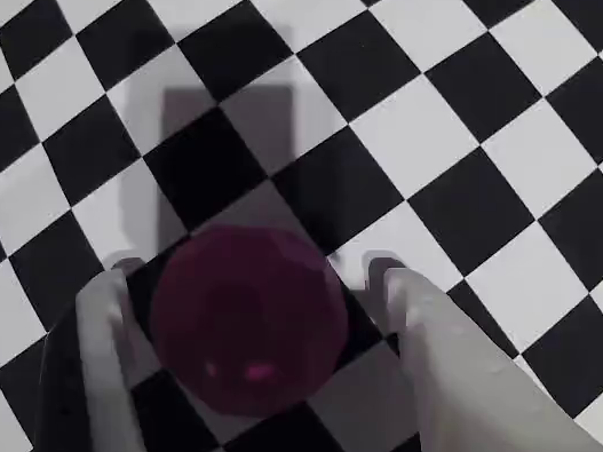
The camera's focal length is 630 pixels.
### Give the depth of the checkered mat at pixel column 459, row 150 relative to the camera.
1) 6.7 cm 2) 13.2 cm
2)

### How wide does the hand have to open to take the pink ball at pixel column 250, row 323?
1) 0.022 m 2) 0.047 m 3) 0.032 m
3)

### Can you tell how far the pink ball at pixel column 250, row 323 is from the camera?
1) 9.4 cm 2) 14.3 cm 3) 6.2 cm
1)

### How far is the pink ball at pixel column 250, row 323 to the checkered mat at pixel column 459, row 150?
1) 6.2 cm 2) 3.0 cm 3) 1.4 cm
1)

